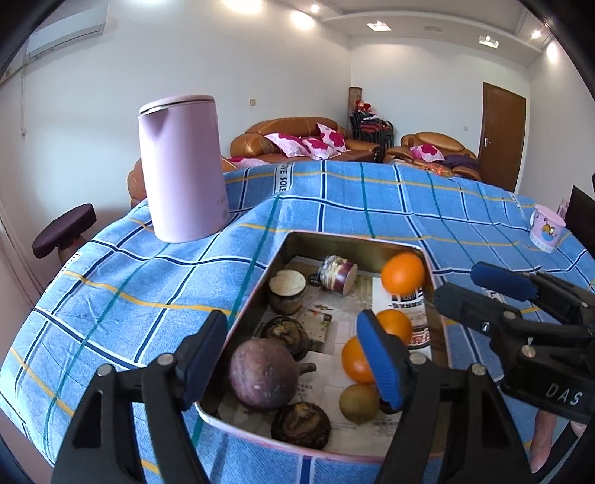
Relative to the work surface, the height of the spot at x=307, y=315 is 0.0 centimetres.
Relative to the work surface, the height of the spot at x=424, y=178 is 5.2 centimetres.
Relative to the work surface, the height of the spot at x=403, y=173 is 5.3 centimetres.
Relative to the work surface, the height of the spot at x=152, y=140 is 15.2 centimetres.
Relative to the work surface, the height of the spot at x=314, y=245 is 2.4 centimetres.
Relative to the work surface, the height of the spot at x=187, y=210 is 4.1 centimetres.
